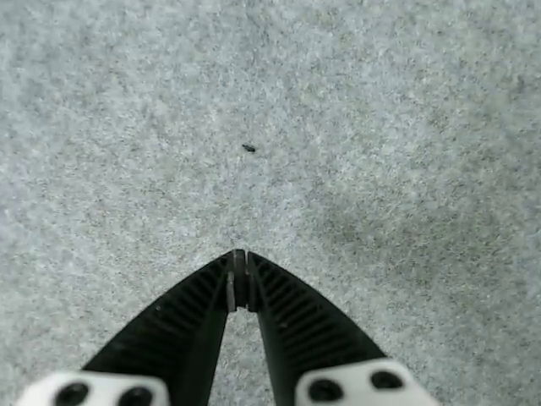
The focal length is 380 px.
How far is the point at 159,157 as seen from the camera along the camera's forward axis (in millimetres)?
179

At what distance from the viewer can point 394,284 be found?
0.616ft

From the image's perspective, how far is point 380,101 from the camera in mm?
170

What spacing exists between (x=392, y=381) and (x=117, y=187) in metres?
0.15

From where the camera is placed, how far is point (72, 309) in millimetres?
199

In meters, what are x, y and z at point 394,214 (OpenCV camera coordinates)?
(0.063, 0.007, 0.180)

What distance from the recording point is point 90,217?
0.19 metres

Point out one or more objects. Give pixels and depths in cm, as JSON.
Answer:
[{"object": "bare grey counter", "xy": [380, 126], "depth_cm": 17.2}]

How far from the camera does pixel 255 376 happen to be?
0.20 meters

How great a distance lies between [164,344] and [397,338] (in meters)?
0.14

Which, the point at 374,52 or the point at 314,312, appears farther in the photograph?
the point at 374,52

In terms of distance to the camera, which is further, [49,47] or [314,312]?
[49,47]

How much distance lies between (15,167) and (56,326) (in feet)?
0.28

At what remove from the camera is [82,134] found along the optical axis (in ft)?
0.59

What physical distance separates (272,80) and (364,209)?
2.86 inches

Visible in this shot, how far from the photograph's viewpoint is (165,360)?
0.08 metres

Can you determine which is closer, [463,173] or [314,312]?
[314,312]

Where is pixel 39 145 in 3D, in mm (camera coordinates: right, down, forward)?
(-104, -25, 181)
